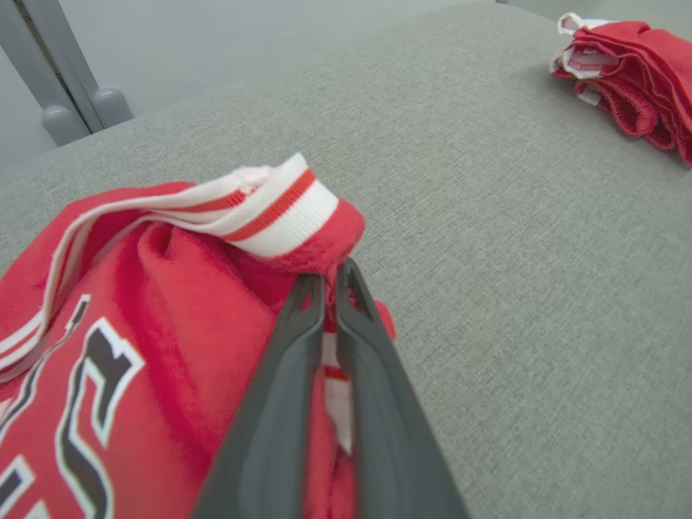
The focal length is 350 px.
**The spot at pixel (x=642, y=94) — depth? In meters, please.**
roughly 0.271 meters

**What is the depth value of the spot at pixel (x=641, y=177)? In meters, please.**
roughly 0.267 meters

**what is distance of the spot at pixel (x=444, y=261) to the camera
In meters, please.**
roughly 0.198 meters

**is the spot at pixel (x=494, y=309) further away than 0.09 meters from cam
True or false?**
true

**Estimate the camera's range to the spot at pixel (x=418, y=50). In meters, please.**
roughly 0.334 meters

